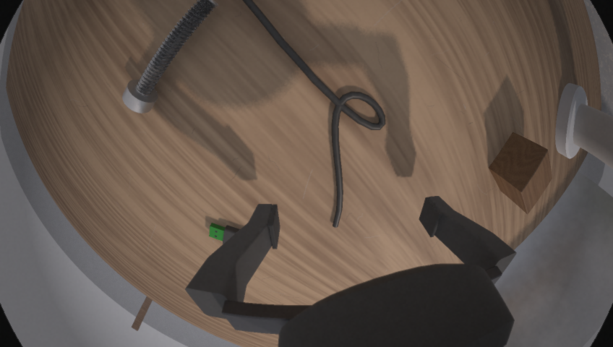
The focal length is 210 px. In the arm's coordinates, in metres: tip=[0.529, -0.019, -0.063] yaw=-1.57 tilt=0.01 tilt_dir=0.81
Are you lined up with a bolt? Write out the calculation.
Bolt: pixel (142, 91)
Going straight down, the gripper lands at: (349, 194)
Gap right in the image ≈ -0.120 m
Gap up in the image ≈ 0.079 m
Image right, in the arm's axes = (cos(yaw), sin(yaw)) = (cos(-1.57), sin(-1.57)) = (0.001, -1.000)
Image up, in the arm's axes = (-sin(yaw), cos(yaw)) = (1.000, 0.001)
Move = gap right × image right + gap up × image up = -0.120 × (0.001, -1.000) + 0.079 × (1.000, 0.001) = (0.079, 0.120) m
Goal = tip + move = (0.529, -0.019) + (0.079, 0.120) = (0.608, 0.101) m
Length of the move = √(0.079² + 0.120²) = 0.144 m
Lined up (within 0.02 m)? 0.144 ≥ 0.02, so no
